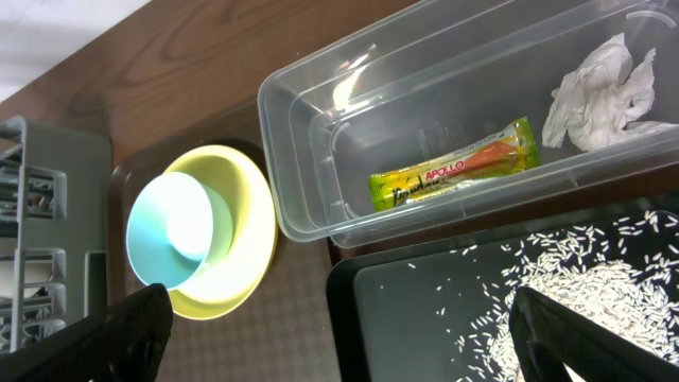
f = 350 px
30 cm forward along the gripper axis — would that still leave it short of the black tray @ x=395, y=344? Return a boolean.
False
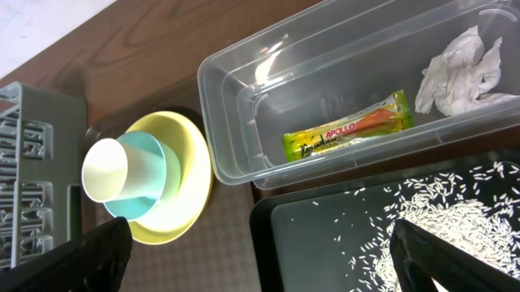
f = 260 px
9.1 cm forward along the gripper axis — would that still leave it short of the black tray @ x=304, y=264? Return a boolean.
True
